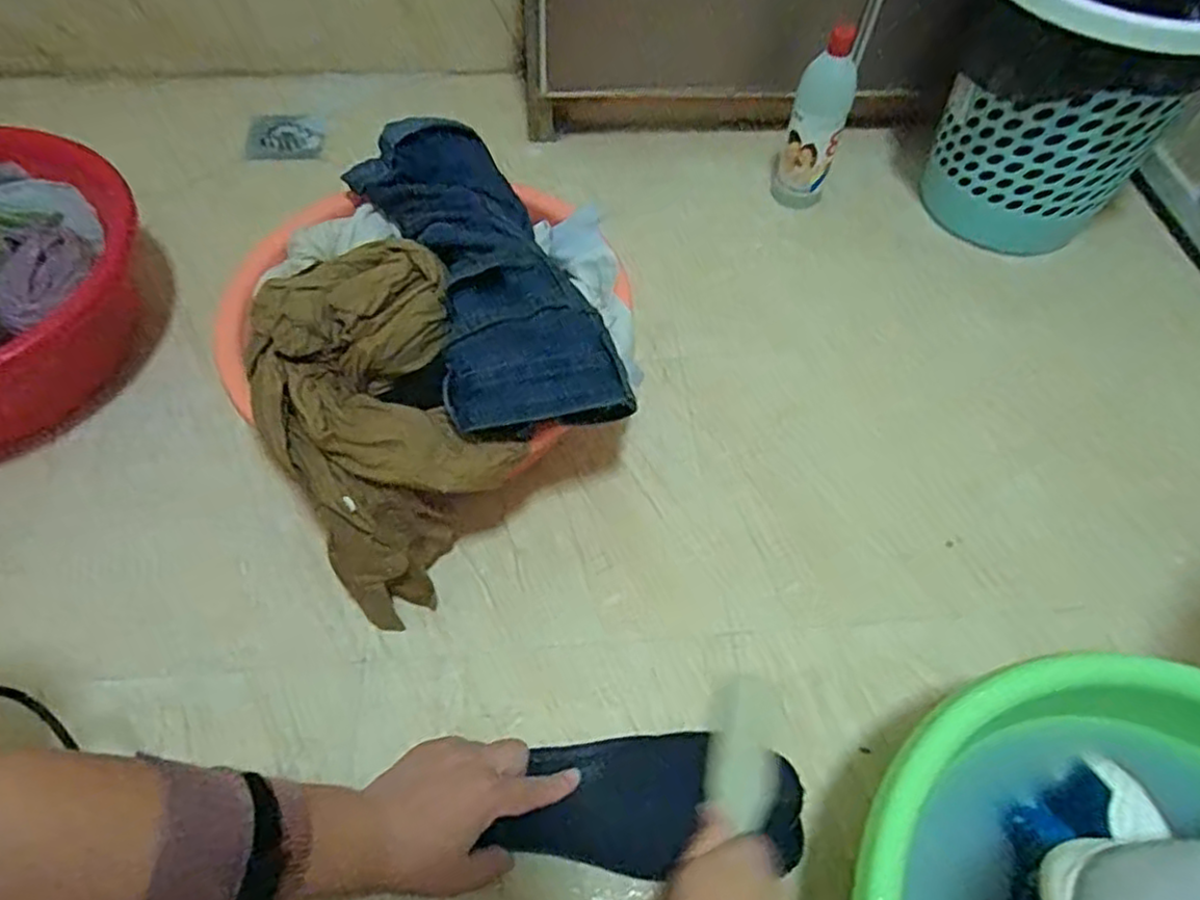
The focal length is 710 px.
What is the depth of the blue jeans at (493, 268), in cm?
57.8
